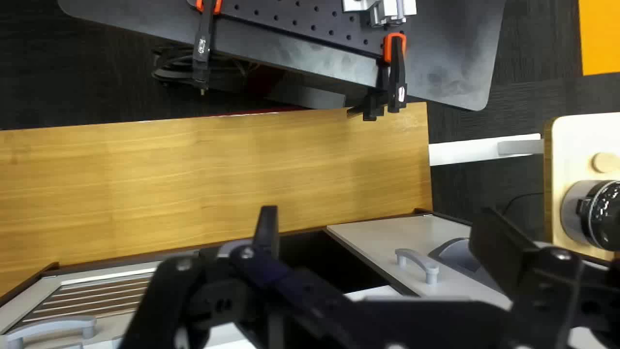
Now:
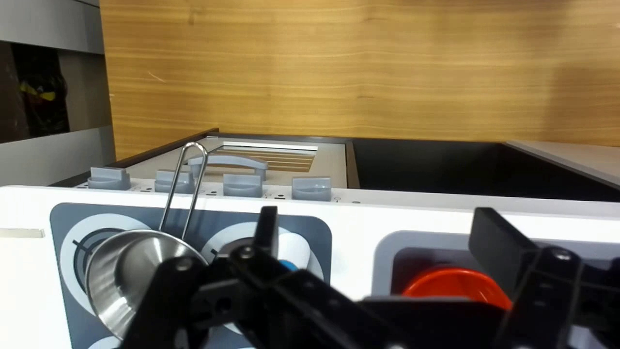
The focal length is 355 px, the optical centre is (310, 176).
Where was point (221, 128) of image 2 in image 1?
[61, 261]
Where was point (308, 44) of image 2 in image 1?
[145, 168]
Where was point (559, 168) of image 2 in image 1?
[351, 256]
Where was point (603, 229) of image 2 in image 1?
hidden
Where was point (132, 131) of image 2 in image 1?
out of view
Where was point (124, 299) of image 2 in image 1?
out of view
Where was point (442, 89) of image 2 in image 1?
[273, 190]
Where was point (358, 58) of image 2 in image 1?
[195, 175]
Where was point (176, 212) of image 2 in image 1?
out of view
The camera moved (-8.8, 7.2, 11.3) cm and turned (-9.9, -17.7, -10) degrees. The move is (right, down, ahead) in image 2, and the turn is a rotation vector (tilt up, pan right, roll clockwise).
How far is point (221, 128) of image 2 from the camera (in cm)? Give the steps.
Same point in image 1: (61, 261)
Lens distortion: small
Without the rotation = (61, 261) rotated by (9.9, 17.7, 10) degrees = (197, 162)
Disparity in y = 162 − 128 = 34 px
Pixels from centre = 162 − 176 = -14 px
Depth = (focal length × move down − pixels from centre × move ahead) ÷ disparity = (355 × 7.2 − (-14) × 11.3) ÷ 34 = (2556 − (-158.2)) ÷ 34 = 2714.2 ÷ 34 = 79.8 cm
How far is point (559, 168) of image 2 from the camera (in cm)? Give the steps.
Same point in image 1: (351, 256)
Lens distortion: small
Without the rotation = (351, 256) rotated by (9.9, 17.7, 10) degrees = (457, 213)
Disparity in x = 457 − 559 = -102 px
Pixels from centre = 457 − 310 = 147 px
Depth = (focal length × move right − pixels from centre × move ahead) ÷ disparity = (355 × (-8.8) − 147 × 11.3) ÷ (-102) = (-3124 − 1661.1) ÷ (-102) = -4785.1 ÷ (-102) = 46.9 cm
